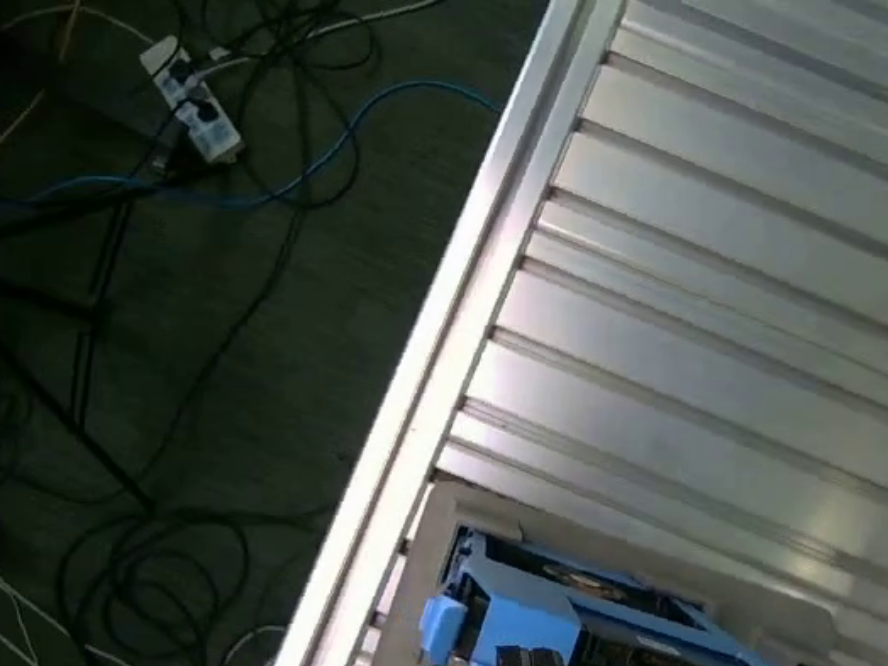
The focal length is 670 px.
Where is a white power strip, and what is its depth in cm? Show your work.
Location: (165, 60)
Edge pixels: (154, 44), (231, 160)
Span in pixels = √((231 - 154)² + (160 - 44)²) = 139 px
True span ≈ 24.1 cm
Distance from the camera = focal length · true span / span in pixels = 670 · 24.1 / 139 = 116.2 cm
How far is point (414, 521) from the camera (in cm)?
34.8
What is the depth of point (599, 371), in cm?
34.9
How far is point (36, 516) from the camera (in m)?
1.18
